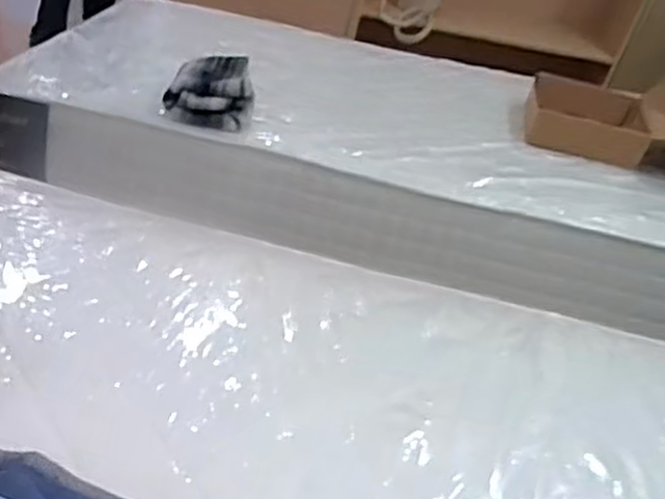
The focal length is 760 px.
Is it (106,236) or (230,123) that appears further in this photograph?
(230,123)

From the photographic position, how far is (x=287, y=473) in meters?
0.88

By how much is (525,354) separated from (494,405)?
0.520 ft

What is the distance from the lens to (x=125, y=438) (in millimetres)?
839

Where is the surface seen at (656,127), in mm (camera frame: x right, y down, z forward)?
(832, -307, 2355)

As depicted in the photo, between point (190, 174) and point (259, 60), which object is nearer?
point (190, 174)

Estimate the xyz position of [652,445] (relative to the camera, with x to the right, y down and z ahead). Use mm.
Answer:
(410, 265, 1093)

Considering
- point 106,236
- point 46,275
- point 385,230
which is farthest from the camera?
point 385,230

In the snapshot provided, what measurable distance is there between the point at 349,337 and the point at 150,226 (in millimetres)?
453

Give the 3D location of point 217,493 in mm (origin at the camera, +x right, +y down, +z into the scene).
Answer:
(-127, 273, 818)

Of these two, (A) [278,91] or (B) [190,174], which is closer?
(B) [190,174]

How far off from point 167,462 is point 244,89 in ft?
3.91

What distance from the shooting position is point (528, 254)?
6.279ft

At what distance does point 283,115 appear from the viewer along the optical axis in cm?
218.6

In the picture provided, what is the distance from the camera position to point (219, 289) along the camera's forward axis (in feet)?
3.93

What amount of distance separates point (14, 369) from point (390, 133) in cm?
146.0

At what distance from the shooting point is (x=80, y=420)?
2.749 ft

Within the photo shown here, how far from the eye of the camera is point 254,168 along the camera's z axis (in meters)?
1.87

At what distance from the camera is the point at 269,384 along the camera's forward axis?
1010mm

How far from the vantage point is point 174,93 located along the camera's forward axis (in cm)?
182.2

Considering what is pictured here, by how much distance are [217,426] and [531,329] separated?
59.7cm

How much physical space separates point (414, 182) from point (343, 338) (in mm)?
765

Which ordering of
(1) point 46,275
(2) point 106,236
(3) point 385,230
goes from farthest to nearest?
(3) point 385,230
(2) point 106,236
(1) point 46,275
